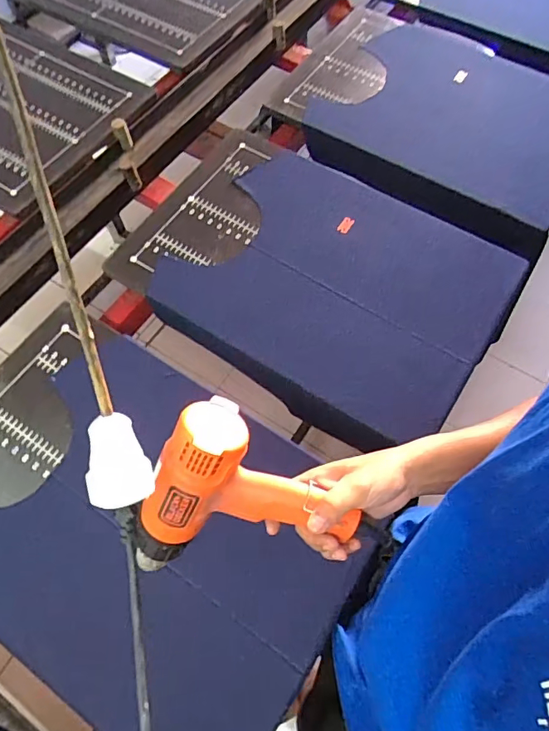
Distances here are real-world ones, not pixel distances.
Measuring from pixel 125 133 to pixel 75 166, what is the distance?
126 millimetres

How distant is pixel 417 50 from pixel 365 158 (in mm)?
332

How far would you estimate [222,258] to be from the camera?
33.21 inches

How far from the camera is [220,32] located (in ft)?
3.524

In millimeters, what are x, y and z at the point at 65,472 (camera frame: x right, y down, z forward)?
(-286, 147, 674)

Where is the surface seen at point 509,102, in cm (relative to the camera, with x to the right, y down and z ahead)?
(50.2, -56.2, 104.7)

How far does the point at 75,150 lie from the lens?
967mm

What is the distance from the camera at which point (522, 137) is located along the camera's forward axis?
3.421 feet

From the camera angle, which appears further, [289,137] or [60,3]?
[60,3]

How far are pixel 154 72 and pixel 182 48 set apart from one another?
8.1 cm

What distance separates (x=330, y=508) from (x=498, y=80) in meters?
1.044

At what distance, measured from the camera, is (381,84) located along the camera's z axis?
103.2 centimetres

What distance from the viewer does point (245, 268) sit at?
0.830 meters

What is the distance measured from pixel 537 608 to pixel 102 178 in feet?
3.091

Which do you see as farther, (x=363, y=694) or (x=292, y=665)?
(x=292, y=665)

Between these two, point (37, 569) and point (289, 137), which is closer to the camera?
point (37, 569)

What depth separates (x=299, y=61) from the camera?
3.518 ft

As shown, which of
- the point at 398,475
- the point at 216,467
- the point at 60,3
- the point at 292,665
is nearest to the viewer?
the point at 216,467

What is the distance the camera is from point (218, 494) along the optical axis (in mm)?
432

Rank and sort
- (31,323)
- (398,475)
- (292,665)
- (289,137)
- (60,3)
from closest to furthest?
(398,475)
(292,665)
(31,323)
(289,137)
(60,3)

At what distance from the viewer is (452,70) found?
1034 mm

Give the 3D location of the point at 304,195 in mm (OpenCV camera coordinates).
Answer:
(56, -313, 900)

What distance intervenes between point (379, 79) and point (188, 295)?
0.646m
